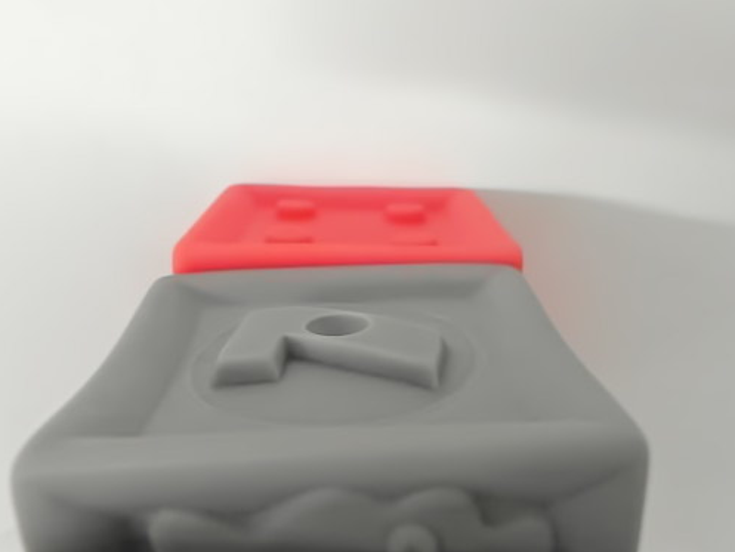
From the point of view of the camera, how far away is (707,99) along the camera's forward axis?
0.513 feet

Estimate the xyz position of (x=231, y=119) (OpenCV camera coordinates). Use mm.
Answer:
(-28, -33, 157)

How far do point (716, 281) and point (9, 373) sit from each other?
16.2 cm

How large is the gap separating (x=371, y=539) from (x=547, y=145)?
111 mm

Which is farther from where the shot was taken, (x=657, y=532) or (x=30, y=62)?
(x=657, y=532)

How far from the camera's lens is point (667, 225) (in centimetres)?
16.4

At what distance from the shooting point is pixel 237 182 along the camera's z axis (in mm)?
161

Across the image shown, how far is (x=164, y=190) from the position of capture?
0.161m

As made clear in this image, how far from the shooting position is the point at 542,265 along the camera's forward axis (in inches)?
6.55

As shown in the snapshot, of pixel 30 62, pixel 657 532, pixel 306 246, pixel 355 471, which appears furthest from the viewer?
pixel 657 532

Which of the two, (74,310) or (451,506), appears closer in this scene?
(451,506)

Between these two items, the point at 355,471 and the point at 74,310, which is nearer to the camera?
the point at 355,471

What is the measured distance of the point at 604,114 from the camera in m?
0.157

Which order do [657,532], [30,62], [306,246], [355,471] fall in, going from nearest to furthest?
[355,471]
[306,246]
[30,62]
[657,532]

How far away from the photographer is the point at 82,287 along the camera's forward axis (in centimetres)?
16.7

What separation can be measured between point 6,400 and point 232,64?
0.310 feet

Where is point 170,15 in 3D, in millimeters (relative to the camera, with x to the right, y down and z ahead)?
(-39, -52, 150)

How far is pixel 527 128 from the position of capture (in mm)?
158

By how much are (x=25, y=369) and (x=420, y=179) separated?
10.0 cm

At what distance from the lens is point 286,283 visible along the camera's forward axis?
0.337 feet

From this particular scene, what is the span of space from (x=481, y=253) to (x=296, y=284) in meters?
0.028

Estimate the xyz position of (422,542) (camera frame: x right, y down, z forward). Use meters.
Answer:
(0.005, 0.024, 0.069)

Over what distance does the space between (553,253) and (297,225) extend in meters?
0.062
